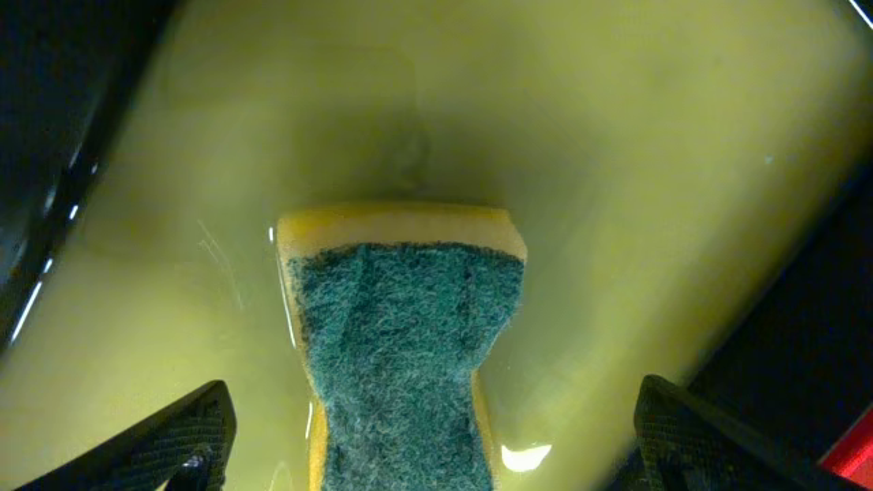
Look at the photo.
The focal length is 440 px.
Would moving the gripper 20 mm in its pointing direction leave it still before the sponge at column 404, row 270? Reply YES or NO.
NO.
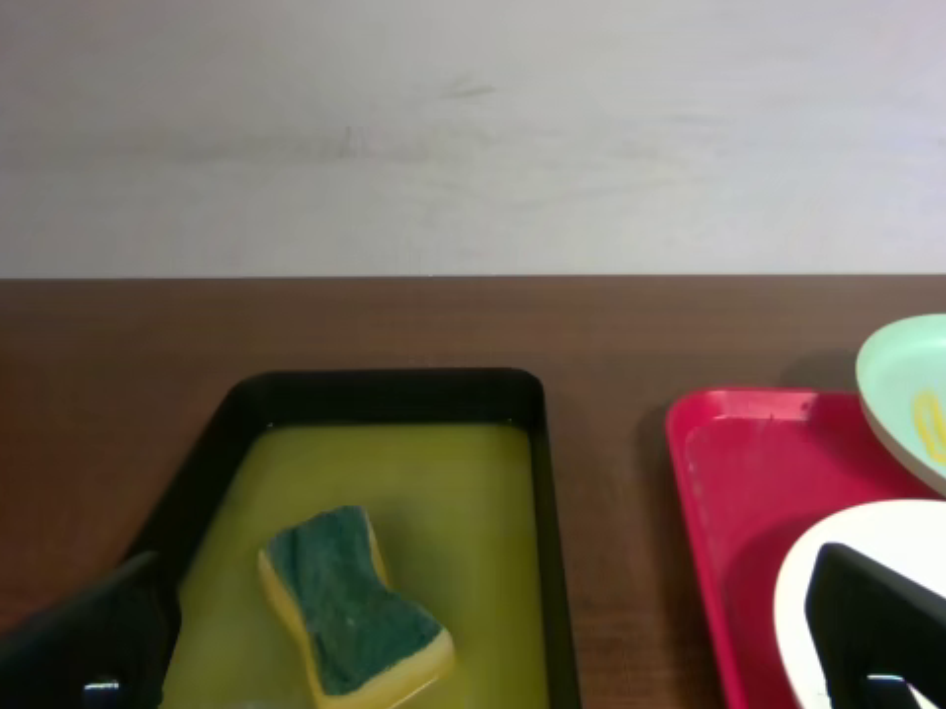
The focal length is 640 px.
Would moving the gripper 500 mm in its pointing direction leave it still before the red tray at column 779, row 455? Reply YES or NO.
NO.
